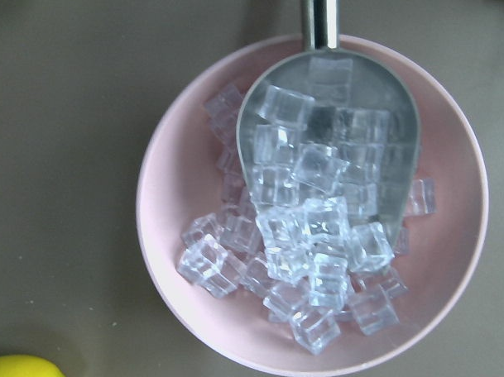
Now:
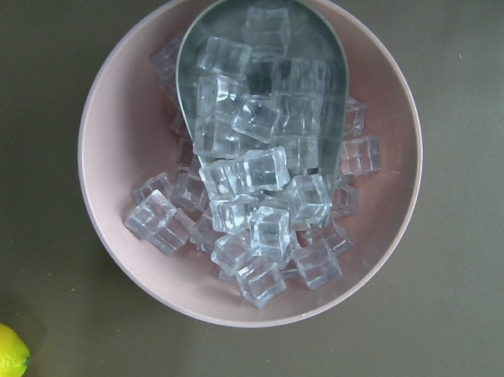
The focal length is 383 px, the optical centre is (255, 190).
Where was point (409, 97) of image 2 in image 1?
[474, 148]
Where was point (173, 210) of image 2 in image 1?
[224, 254]
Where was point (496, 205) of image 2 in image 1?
out of view
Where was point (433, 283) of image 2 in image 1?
[477, 318]
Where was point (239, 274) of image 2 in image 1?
[293, 319]
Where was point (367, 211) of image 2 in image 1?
[420, 253]
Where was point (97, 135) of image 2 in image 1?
[153, 183]
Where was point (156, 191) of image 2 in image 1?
[209, 236]
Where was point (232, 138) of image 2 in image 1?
[289, 185]
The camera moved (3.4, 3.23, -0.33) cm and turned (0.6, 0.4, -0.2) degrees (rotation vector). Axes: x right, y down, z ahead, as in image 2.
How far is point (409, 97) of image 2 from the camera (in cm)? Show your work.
In image 1: (474, 148)
Lens distortion: small
Corrected for the turn = (474, 148) rotated by (-0.6, -0.4, 0.2) degrees = (470, 153)
Shift in x = 470 − 409 = 61 px
Pixels from centre = 470 − 255 = 215 px
Depth = (focal length × move right − pixels from centre × move ahead) ÷ shift = (383 × 3.4 − 215 × (-0.33)) ÷ 61 = (1302.2 − (-70.95)) ÷ 61 = 1373.15 ÷ 61 = 22.5 cm
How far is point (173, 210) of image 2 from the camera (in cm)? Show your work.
In image 1: (224, 254)
Lens distortion: small
Corrected for the turn = (224, 254) rotated by (-0.6, -0.4, 0.2) degrees = (221, 258)
Shift in x = 221 − 173 = 48 px
Pixels from centre = 221 − 255 = -34 px
Depth = (focal length × move right − pixels from centre × move ahead) ÷ shift = (383 × 3.4 − (-34) × (-0.33)) ÷ 48 = (1302.2 − 11.22) ÷ 48 = 1290.98 ÷ 48 = 26.9 cm
